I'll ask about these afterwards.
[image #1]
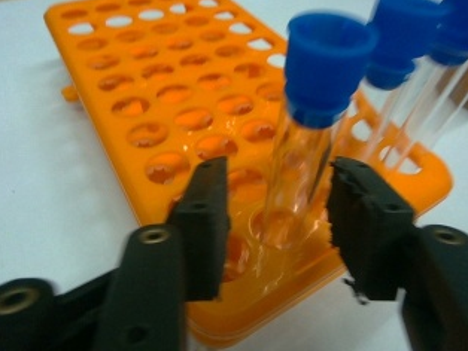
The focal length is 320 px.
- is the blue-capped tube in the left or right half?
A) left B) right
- B
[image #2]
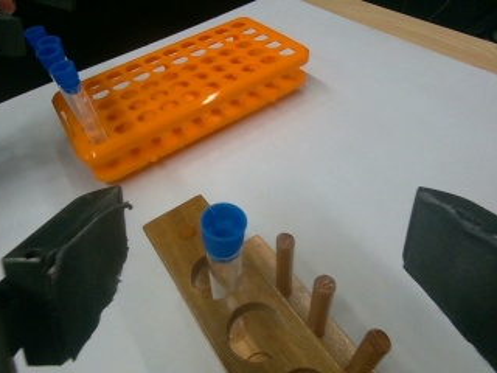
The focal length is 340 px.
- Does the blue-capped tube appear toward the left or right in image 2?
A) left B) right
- A
